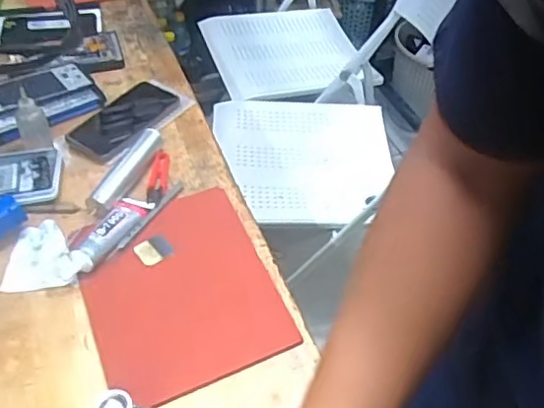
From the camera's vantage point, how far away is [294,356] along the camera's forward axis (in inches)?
25.39

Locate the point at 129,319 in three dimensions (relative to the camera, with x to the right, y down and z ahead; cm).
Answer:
(-15.4, 12.5, 67.2)

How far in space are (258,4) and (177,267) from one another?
44.15 inches

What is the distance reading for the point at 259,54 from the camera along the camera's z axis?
4.797 feet

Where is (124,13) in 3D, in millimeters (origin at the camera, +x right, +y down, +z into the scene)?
(-261, -341, 1048)

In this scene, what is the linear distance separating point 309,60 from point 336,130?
0.839 ft

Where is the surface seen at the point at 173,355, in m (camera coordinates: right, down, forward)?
(-0.101, 0.157, 0.644)

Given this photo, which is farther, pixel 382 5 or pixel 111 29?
pixel 382 5

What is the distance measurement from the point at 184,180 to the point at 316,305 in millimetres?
769

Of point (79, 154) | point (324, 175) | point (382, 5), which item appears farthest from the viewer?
point (382, 5)

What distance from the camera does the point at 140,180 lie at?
0.797 meters

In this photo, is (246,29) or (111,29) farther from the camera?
(246,29)

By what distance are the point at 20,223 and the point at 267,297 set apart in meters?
0.306

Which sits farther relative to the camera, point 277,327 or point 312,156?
point 312,156

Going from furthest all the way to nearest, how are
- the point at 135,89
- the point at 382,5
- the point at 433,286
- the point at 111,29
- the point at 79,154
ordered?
the point at 382,5
the point at 111,29
the point at 135,89
the point at 79,154
the point at 433,286

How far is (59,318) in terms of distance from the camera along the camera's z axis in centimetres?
66.7

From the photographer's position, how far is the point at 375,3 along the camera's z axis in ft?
5.811

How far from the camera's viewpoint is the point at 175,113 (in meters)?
0.885

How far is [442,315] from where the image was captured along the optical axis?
1.242 feet

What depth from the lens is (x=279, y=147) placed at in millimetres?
1266

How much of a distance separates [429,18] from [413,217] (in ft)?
2.846

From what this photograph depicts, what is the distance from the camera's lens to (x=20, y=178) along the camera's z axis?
2.517ft

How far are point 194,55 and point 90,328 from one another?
125.8 centimetres
